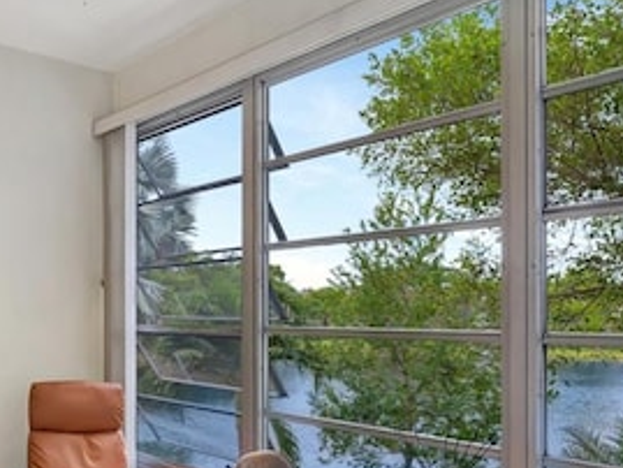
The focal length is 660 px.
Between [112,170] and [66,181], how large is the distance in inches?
12.2

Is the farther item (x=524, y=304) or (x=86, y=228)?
(x=86, y=228)

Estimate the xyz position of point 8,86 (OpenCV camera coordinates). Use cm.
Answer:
(-180, -88, 377)

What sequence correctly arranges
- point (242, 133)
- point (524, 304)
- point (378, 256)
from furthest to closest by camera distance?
point (242, 133), point (378, 256), point (524, 304)

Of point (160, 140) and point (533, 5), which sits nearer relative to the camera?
point (533, 5)

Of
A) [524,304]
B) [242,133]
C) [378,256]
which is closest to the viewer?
[524,304]

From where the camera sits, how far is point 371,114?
302 centimetres

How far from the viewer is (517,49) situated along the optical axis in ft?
8.34

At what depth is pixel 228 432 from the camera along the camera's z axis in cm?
339

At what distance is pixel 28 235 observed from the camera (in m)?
3.76

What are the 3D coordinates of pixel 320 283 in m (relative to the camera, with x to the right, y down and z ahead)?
(0.02, 0.24, 3.09)

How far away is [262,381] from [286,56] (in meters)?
1.54

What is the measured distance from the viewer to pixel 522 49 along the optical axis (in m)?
2.53

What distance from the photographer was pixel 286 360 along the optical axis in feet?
10.5

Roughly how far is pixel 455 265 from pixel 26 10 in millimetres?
2513

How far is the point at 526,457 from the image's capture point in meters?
2.32

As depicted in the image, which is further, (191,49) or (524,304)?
(191,49)

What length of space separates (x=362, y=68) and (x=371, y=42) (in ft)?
0.35

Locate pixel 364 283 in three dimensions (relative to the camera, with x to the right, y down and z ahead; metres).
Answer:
(0.21, 0.22, 2.93)

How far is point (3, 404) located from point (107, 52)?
7.27 ft

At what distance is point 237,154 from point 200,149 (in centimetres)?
37

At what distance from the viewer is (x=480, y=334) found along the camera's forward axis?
2.51 meters

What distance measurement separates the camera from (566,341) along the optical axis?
2.34m
